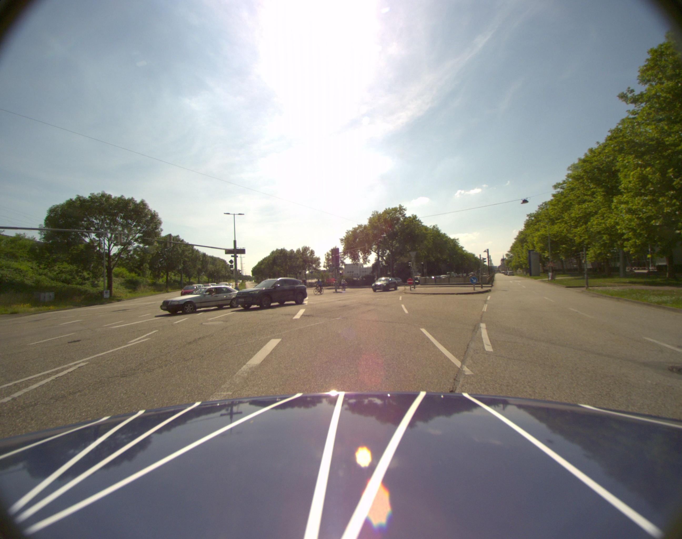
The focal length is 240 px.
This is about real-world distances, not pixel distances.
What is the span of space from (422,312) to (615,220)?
18587 mm

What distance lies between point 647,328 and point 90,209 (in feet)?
142

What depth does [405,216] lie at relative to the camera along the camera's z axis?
53.1 meters

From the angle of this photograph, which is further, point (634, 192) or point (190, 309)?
point (634, 192)

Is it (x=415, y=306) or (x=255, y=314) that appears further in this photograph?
(x=415, y=306)

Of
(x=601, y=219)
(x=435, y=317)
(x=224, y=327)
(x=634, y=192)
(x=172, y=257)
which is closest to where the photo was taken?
(x=224, y=327)

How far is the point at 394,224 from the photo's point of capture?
191 ft

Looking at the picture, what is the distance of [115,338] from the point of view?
723cm

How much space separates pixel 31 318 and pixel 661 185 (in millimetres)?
37312

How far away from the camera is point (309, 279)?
59281 millimetres

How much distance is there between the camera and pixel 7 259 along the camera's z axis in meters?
28.3

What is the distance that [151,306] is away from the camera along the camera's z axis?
19.5 metres

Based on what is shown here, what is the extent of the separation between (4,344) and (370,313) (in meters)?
12.4

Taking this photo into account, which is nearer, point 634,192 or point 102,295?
point 634,192

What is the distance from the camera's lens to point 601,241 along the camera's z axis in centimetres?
2501

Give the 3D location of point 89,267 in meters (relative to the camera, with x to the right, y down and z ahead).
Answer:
(-28.57, -0.55, 27.05)

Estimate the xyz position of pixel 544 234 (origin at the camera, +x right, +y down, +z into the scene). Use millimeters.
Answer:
(31256, -5840, 37058)

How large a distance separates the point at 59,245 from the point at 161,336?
34.1 meters

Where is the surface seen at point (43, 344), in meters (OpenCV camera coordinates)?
(-9.00, 2.17, 7.20)

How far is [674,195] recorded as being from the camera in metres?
12.6

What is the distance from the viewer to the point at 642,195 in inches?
542

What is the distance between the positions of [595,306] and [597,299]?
4667 millimetres

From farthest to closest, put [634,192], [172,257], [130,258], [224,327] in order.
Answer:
[172,257] → [130,258] → [634,192] → [224,327]
